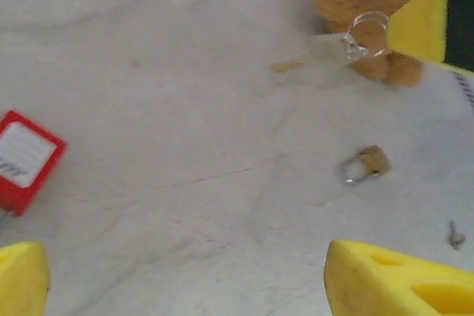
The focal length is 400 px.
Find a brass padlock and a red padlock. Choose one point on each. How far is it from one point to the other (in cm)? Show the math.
Brass padlock: pixel (374, 161), depth ≈ 40.0 cm
Red padlock: pixel (7, 171), depth ≈ 20.5 cm
Gap in the image plane ≈ 28.5 cm
Depth gap = 40.0 - 20.5 = 19.5 cm
Straight-line distance = √(gap in the image plane² + depth gap²) = √(28.5² + 19.5²) = 34.5 cm
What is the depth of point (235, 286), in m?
0.26
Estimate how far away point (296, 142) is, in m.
0.37
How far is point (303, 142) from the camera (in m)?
0.38
